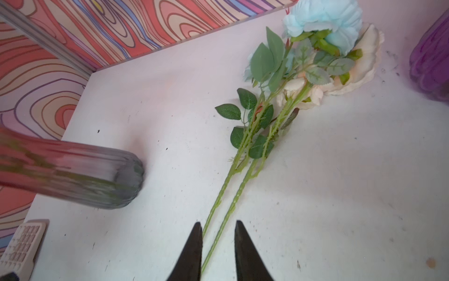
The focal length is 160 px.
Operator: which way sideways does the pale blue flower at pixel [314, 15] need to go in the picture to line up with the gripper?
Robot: Left.
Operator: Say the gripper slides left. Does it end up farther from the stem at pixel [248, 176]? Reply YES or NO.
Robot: YES.
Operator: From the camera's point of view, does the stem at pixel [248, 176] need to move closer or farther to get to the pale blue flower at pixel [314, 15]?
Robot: Closer.
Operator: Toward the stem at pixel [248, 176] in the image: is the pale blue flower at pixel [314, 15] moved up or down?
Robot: Down.
